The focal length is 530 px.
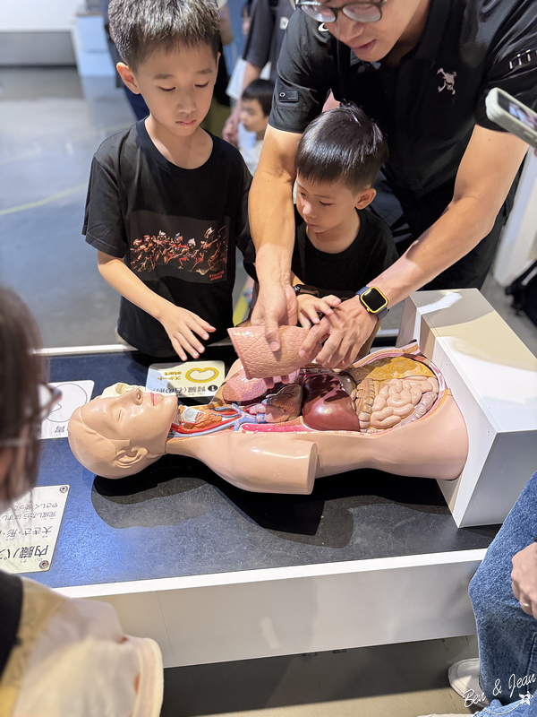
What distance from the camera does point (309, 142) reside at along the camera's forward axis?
123cm

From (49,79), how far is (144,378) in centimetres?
674

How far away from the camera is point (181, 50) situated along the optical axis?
1098 millimetres

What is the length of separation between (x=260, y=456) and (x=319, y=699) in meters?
0.69

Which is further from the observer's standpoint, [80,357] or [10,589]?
[80,357]

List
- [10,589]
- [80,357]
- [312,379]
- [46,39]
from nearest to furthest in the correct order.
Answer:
[10,589] < [312,379] < [80,357] < [46,39]

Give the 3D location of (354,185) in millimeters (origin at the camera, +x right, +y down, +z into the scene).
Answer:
(204, -408, 1257)

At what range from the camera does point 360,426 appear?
4.02 feet

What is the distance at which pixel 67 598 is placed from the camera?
25.4 inches

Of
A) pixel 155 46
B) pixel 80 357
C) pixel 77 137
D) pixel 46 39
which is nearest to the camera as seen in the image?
pixel 155 46

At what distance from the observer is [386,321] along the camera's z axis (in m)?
2.78

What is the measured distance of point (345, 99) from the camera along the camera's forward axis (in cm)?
132

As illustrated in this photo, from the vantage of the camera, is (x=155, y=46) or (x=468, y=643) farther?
(x=468, y=643)

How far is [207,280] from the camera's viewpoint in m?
1.55

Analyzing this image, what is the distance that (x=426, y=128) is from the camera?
4.12 feet

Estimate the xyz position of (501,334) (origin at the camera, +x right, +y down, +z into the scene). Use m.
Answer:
(0.58, -0.06, 1.32)

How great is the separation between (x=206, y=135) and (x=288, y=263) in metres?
0.39

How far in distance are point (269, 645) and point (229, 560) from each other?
27cm

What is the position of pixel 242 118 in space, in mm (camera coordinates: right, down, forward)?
(-130, -1219, 2713)

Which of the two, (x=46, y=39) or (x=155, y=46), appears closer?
(x=155, y=46)

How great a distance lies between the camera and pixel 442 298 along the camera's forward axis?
1.45 m

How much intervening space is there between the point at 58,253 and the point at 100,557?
2.74 m

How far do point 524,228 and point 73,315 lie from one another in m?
2.53
